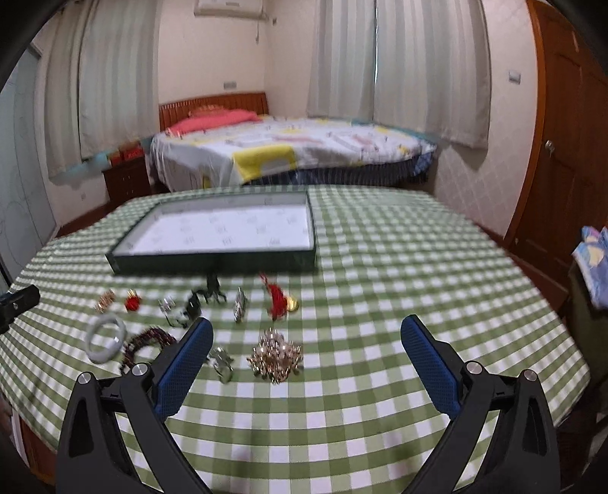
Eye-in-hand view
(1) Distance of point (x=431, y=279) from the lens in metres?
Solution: Estimated at 0.280 m.
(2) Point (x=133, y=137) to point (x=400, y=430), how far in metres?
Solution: Best guess: 2.685 m.
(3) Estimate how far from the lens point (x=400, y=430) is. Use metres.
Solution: That's 0.132 m.
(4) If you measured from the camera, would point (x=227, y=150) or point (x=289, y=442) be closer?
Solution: Point (x=289, y=442), I think.
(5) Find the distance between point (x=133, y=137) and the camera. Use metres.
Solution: It's 1.625 m away.
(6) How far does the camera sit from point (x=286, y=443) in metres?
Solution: I'd say 0.130 m.
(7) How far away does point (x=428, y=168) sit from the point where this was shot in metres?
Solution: About 1.484 m from the camera.
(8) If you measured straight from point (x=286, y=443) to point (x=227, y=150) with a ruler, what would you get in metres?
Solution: Somewhere around 0.740 m.
